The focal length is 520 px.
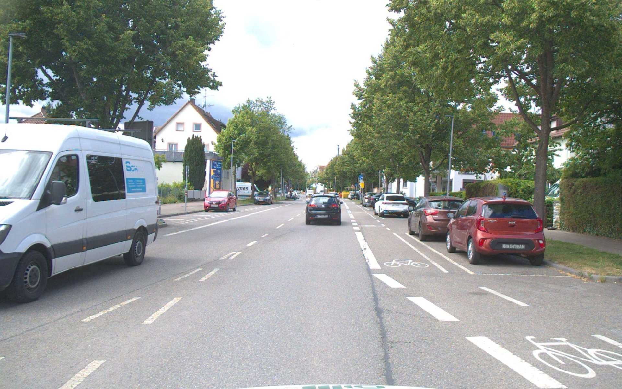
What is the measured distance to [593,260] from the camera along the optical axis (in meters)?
12.0

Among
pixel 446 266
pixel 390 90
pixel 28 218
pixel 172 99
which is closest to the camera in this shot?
pixel 28 218

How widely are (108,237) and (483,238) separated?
25.5 feet

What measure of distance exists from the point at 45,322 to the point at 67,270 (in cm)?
202

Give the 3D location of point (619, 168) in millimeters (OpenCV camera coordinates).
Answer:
(10936, -775, 18841)

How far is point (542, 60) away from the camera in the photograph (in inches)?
541

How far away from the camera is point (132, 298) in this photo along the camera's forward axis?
779cm

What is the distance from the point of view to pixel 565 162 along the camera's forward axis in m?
21.0

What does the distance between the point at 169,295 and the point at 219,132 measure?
57.7m

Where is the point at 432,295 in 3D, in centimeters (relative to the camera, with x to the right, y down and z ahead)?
(180, 153, 807)

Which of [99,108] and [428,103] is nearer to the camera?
[99,108]

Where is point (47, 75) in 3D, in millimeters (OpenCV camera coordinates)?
(-10172, -4188, 19833)

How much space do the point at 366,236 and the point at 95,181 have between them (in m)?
11.7

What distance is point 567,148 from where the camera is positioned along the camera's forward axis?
20.3 meters

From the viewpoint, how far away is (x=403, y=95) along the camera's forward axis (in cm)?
3313

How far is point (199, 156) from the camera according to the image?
5487 cm

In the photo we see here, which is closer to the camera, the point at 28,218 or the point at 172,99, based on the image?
the point at 28,218

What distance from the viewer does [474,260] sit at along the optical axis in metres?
11.9

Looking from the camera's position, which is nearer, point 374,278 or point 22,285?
point 22,285

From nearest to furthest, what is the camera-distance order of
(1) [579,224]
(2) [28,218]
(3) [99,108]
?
(2) [28,218], (3) [99,108], (1) [579,224]

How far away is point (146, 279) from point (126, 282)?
0.48 metres

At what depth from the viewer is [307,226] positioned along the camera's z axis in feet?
78.2

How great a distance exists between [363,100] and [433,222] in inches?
763
